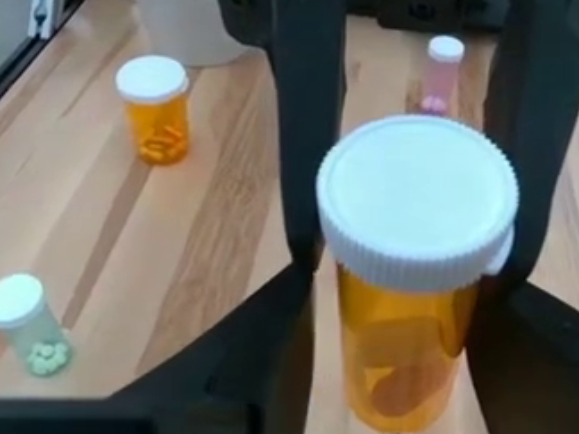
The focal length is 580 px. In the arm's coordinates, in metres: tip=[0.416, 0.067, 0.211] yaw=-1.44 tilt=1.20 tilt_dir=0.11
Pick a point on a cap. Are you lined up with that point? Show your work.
Cap: pixel (417, 200)
Where the gripper would land if lowered vertically: (390, 284)
Gap right in the image ≈ -0.002 m
Gap up in the image ≈ -0.012 m, ignoring height (the point only appears above the landing spot because of the viewpoint)
Image right, in the arm's axes = (cos(yaw), sin(yaw)) = (cos(-1.44), sin(-1.44)) = (0.130, -0.991)
Image up, in the arm's axes = (-sin(yaw), cos(yaw)) = (0.991, 0.130)
Move = gap right · image right + gap up · image up = -0.002 · (0.130, -0.991) + (-0.012) · (0.991, 0.130) = (-0.012, 0.000) m
Goal = tip + move = (0.416, 0.067) + (-0.012, 0.000) = (0.404, 0.067) m
Length of the move = √((-0.012)² + 0.000²) = 0.012 m
Lined up (within 0.02 m)? 0.012 < 0.02, so yes
